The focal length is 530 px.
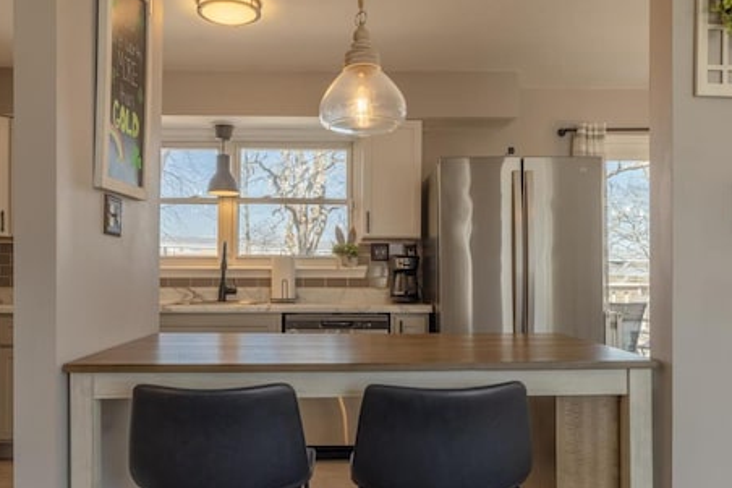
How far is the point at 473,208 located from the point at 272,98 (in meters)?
1.63

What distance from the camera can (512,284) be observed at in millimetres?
3403

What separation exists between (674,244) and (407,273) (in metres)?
2.49

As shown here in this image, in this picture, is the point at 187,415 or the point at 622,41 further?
the point at 622,41

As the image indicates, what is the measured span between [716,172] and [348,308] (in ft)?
7.76

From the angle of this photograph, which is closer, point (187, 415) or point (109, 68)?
point (187, 415)

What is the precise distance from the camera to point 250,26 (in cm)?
319

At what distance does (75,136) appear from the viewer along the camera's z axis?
1558mm

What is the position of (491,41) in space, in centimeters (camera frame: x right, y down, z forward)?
(79, -127, 343)

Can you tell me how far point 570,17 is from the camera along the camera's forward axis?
3.14m

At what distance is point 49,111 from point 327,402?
2278 millimetres

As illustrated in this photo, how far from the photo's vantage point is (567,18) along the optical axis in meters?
3.16

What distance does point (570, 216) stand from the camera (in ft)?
11.3

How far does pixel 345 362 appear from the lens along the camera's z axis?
152cm

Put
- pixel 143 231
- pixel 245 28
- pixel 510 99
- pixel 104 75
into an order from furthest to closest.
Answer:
1. pixel 510 99
2. pixel 245 28
3. pixel 143 231
4. pixel 104 75

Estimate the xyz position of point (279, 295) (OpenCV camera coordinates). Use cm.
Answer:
(-65, 39, 394)

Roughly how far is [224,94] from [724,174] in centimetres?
318

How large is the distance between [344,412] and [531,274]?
1.46 meters

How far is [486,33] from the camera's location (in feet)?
10.9

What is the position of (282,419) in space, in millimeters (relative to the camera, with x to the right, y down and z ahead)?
(-212, 446, 1334)

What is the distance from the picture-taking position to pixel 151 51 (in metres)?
2.17

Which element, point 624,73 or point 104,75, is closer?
point 104,75

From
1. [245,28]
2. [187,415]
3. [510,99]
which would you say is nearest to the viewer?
[187,415]
